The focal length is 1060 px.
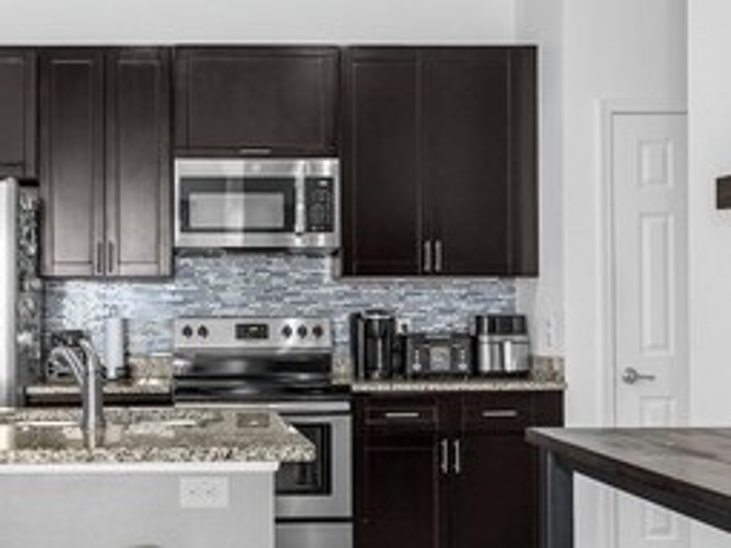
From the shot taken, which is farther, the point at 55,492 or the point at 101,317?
the point at 101,317

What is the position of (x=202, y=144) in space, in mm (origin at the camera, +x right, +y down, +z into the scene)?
(-769, -600, 4913)

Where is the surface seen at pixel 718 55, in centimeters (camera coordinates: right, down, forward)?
(107, -67, 352)

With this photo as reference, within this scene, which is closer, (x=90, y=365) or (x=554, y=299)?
(x=90, y=365)

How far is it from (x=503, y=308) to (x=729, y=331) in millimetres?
2084

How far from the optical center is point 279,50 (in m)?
5.01

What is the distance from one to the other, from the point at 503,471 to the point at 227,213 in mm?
1705

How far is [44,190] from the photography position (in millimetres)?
4799

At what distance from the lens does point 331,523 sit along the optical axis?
456 cm

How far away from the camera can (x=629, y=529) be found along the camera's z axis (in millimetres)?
4783

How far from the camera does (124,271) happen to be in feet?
15.9

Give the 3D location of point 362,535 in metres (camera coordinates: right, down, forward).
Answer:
(-0.02, 1.16, 4.69)

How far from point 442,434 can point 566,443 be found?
93.1 inches

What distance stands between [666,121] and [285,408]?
2114mm

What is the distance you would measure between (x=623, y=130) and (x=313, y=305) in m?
1.62

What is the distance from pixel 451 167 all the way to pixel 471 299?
0.70 metres

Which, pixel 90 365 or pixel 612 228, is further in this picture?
pixel 612 228

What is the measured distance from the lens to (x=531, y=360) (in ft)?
17.0

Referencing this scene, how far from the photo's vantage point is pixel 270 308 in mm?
5230

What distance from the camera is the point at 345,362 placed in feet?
17.4

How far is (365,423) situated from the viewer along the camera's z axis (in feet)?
15.4
